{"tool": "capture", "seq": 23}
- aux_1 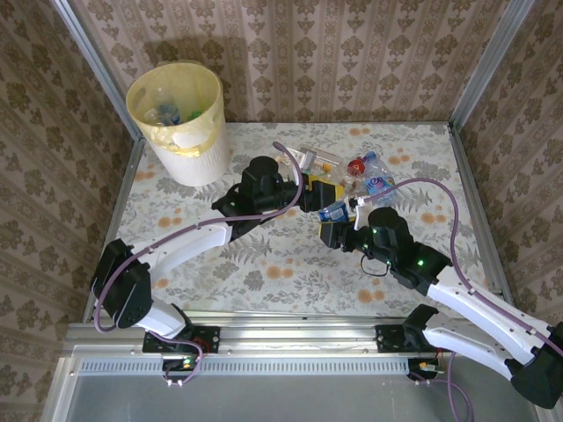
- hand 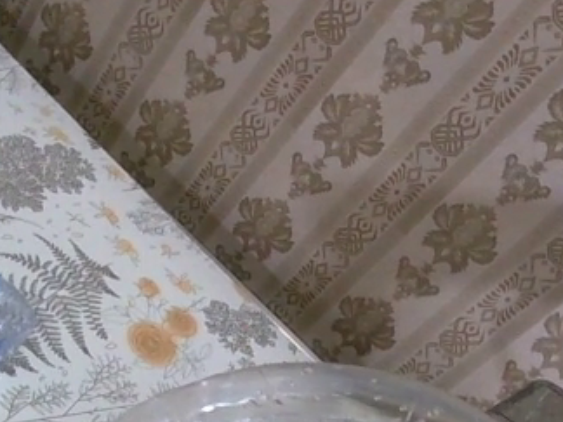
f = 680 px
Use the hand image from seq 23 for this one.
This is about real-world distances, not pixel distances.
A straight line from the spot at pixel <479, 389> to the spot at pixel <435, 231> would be 16.4 cm long.
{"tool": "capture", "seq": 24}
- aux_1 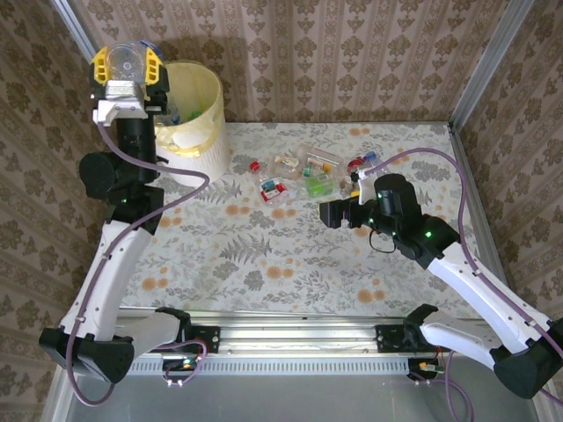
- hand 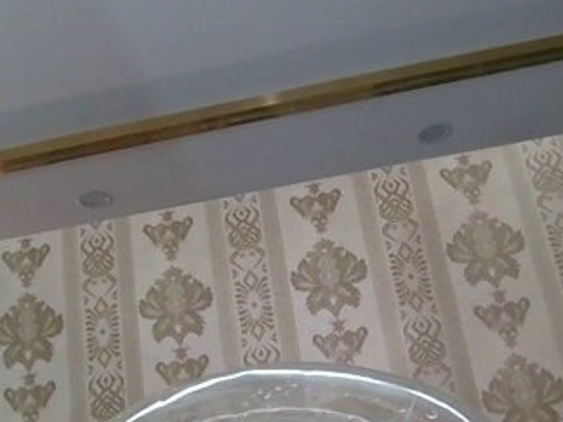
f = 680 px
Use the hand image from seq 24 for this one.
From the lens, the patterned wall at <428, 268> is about 59.5 cm away.
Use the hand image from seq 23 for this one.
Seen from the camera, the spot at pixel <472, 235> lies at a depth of 60.3 cm.
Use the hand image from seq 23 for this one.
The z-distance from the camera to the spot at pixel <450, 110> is 58.3 cm.
